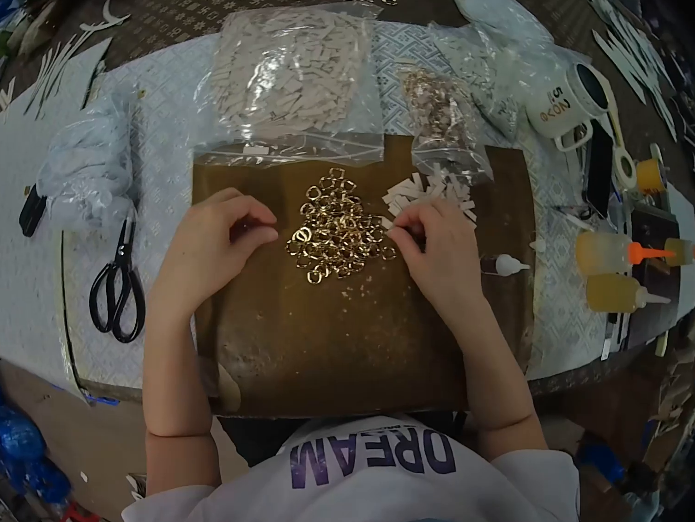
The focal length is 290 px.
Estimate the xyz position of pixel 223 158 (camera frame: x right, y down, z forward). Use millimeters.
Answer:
(-142, -122, 296)

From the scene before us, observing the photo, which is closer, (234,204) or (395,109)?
(234,204)

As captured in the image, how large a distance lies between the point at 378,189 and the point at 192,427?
354mm

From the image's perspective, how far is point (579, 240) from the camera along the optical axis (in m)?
0.373

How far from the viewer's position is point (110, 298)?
0.286 metres

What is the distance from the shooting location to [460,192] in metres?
0.328

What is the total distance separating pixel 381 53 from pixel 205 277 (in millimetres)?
379

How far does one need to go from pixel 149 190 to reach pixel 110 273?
0.414 feet

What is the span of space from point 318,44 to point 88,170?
0.343 metres

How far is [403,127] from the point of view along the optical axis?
33.4 cm

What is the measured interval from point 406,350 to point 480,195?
0.218 meters

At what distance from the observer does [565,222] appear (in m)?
0.366

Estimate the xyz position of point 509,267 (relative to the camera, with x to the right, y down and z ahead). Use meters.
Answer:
(0.181, 0.005, 0.280)

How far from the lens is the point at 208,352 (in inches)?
11.87

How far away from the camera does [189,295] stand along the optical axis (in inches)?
8.36

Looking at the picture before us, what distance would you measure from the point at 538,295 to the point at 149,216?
552 millimetres

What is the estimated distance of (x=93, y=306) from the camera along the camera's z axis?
0.918 feet

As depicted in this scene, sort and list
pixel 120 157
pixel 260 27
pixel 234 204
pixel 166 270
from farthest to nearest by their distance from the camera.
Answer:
pixel 260 27
pixel 120 157
pixel 234 204
pixel 166 270

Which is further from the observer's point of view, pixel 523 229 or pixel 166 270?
pixel 523 229

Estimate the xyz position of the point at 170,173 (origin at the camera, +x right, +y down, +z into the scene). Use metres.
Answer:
(-0.223, -0.116, 0.301)

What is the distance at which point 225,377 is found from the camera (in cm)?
30.2

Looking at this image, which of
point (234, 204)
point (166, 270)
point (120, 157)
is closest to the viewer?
point (166, 270)
